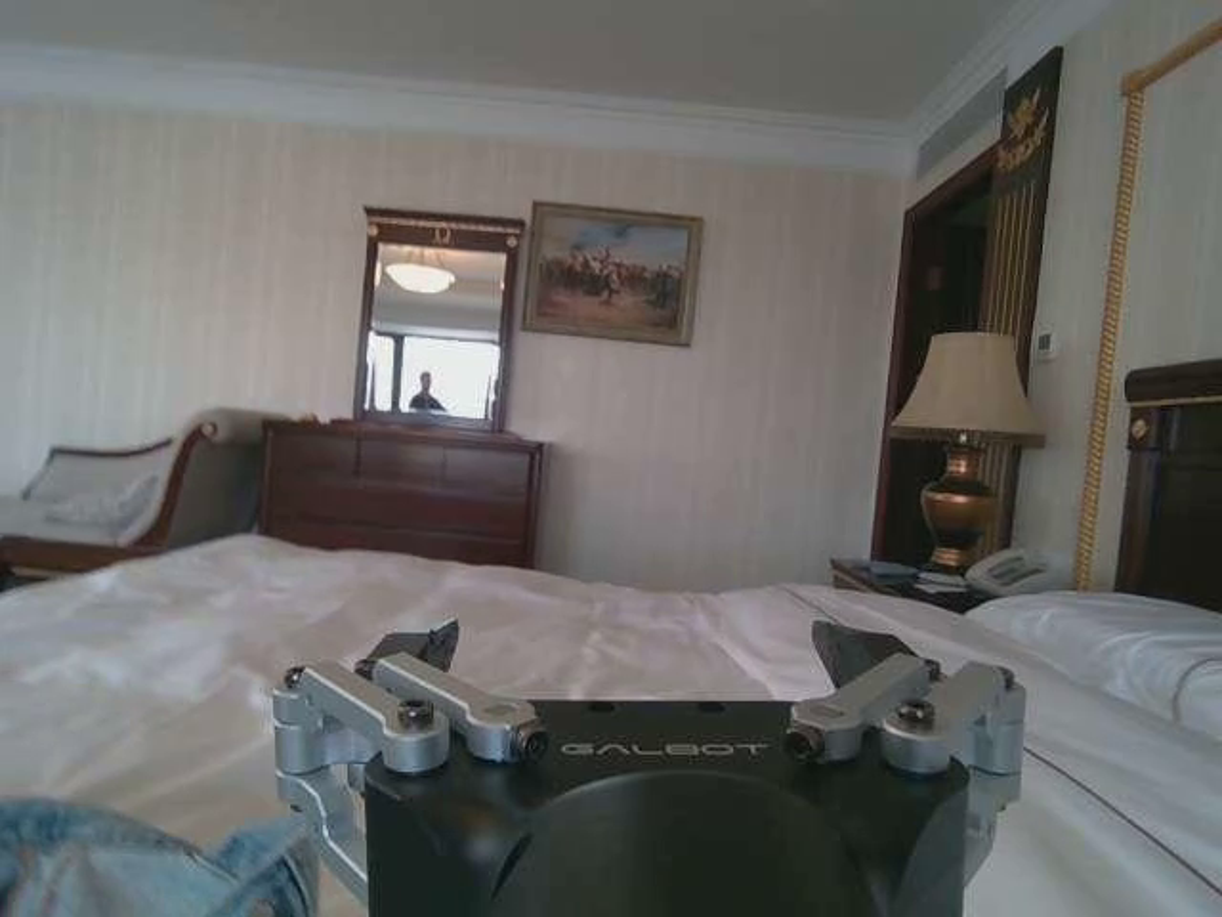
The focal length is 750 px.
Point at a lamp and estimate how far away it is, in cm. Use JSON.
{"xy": [969, 400], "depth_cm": 213.6}
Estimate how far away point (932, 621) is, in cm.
121.0
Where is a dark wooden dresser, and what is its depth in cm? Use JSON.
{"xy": [443, 495], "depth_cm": 309.3}
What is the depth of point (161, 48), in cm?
332.3
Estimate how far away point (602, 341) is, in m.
3.554
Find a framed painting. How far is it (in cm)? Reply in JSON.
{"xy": [613, 272], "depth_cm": 354.1}
